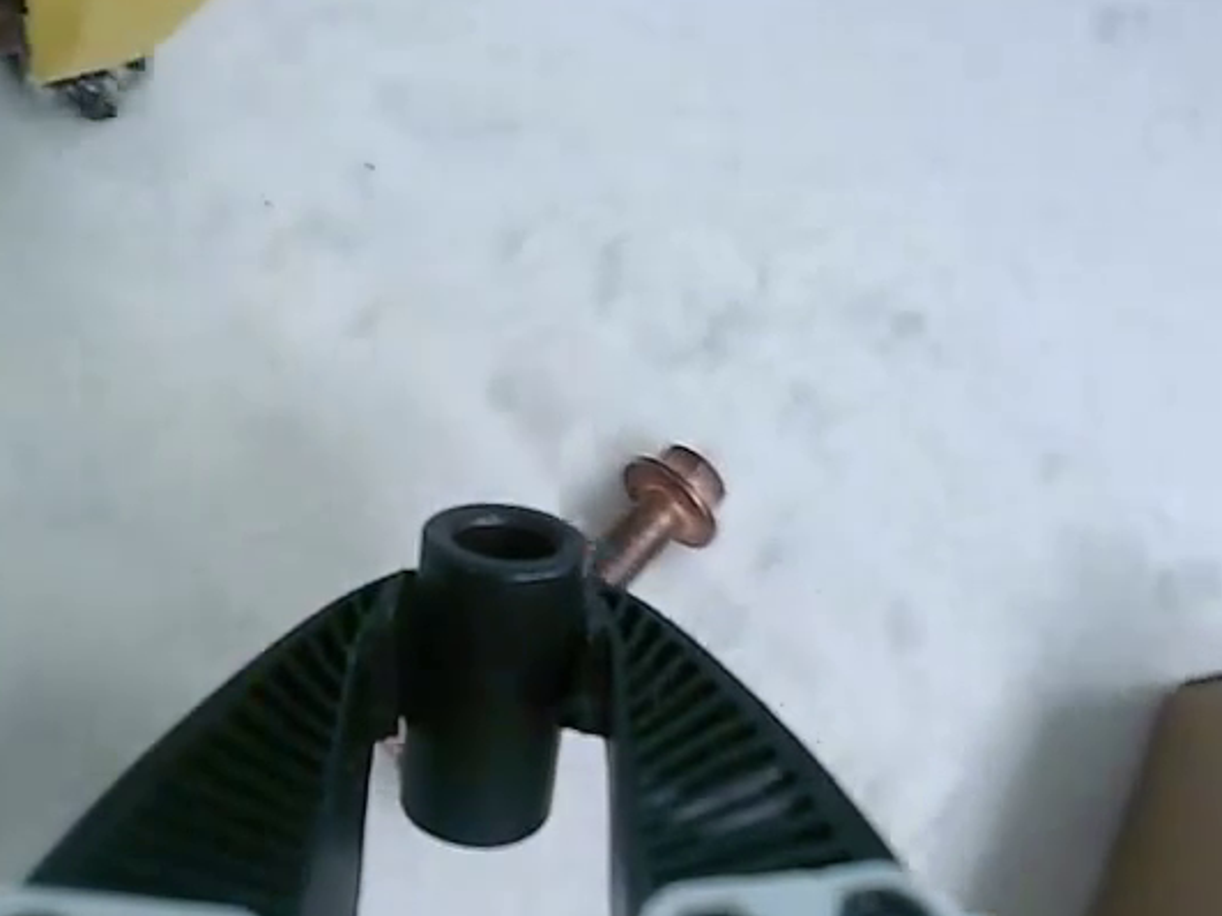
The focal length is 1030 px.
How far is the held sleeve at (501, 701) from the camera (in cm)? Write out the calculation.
Actual size ≈ 4.2 cm
Edge pixels: (501, 505), (501, 845)
Size in the image = 845 − 505 = 340 px
Distance from the camera = focal length × actual size ÷ size in the image = 1030 × 4.2 ÷ 340 = 12.7 cm
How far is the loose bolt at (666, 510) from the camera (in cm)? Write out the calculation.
Actual size ≈ 2.4 cm
Edge pixels: (645, 570), (689, 449)
Size in the image = √((689 − 645)² + (570 − 449)²) = 129 px
Distance from the camera = focal length × actual size ÷ size in the image = 1030 × 2.4 ÷ 129 = 19.2 cm
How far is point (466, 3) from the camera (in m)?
0.235
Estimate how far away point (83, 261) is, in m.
0.187
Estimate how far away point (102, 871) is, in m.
0.082
